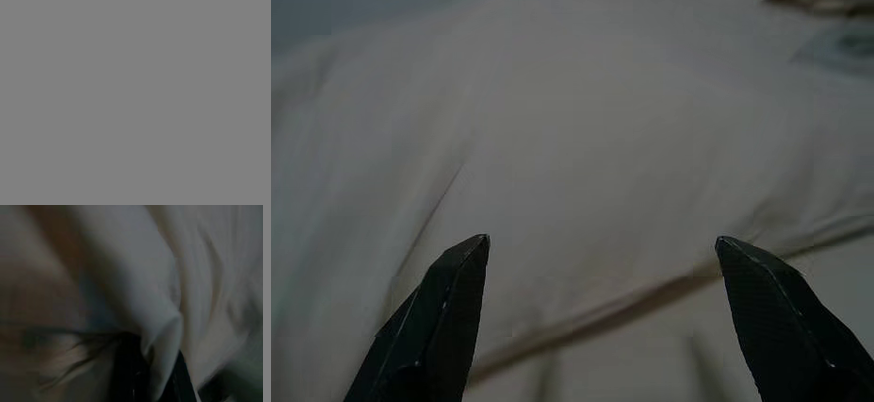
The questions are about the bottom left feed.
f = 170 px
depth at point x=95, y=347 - 8.4 centimeters
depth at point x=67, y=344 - 8.2 centimeters
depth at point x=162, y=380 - 6.2 centimeters
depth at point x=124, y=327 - 7.4 centimeters
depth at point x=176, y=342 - 6.6 centimeters
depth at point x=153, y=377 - 6.4 centimeters
